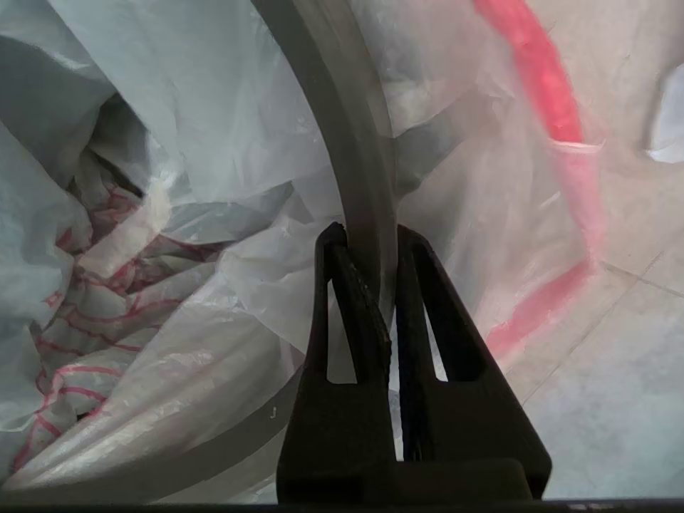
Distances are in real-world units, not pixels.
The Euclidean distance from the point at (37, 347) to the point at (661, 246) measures 51.4 cm.
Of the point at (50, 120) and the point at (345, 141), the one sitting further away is the point at (50, 120).
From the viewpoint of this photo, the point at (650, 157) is 39.7 cm away.
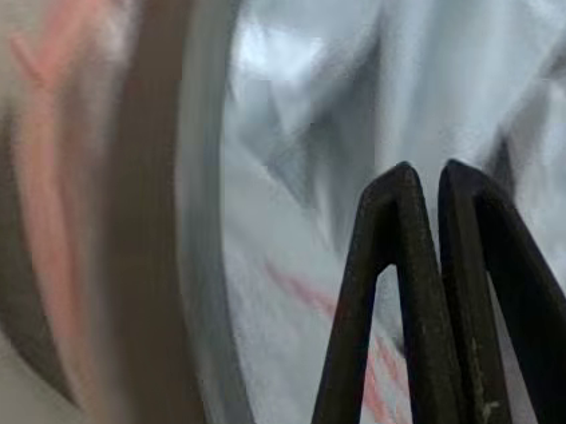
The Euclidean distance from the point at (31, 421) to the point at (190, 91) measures 32.9 cm.
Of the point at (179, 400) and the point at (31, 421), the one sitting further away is the point at (31, 421).
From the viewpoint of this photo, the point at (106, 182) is 13.6 cm away.
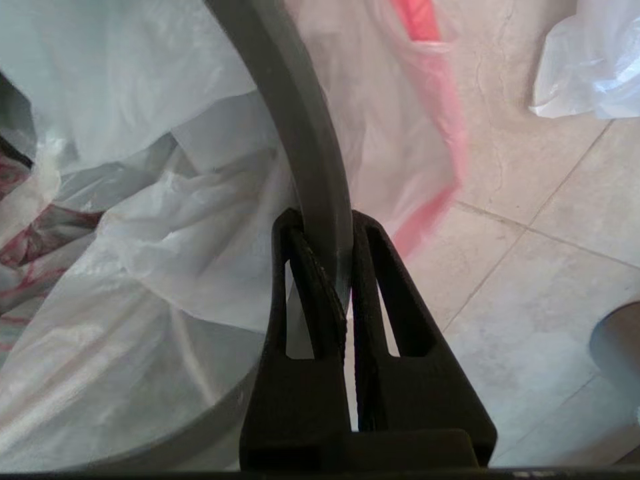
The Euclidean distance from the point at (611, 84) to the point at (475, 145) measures 11.7 cm.
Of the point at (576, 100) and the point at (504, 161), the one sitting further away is the point at (504, 161).
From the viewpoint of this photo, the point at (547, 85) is 37.5 cm away.
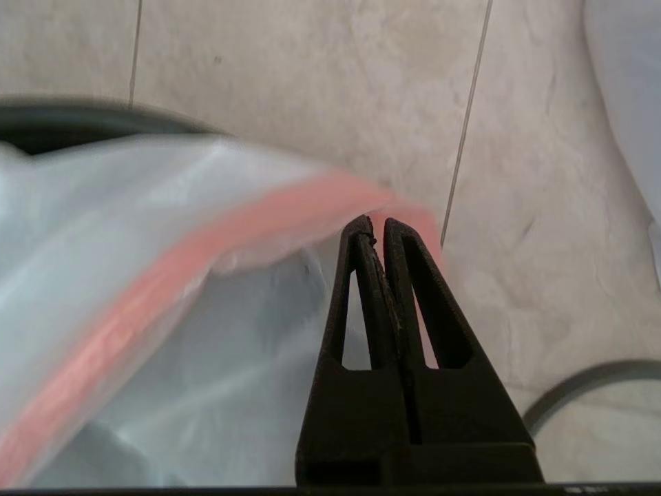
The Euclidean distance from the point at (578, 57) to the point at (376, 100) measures 17.7 cm.
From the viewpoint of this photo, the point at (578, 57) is 37.3 cm away.
